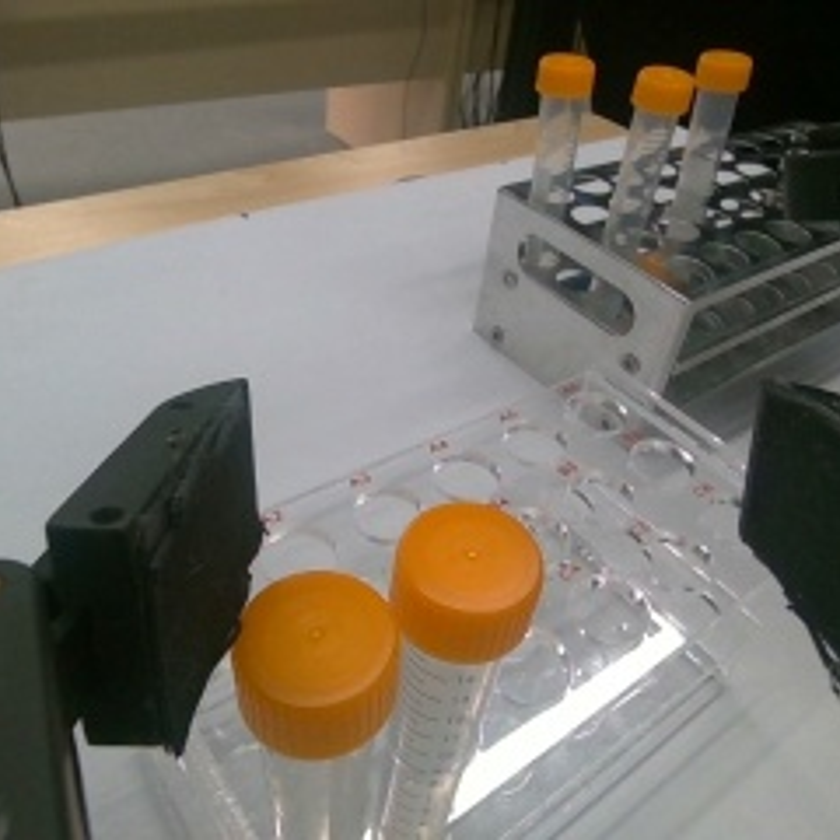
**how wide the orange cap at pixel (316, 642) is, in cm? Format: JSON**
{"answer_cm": 1.9}

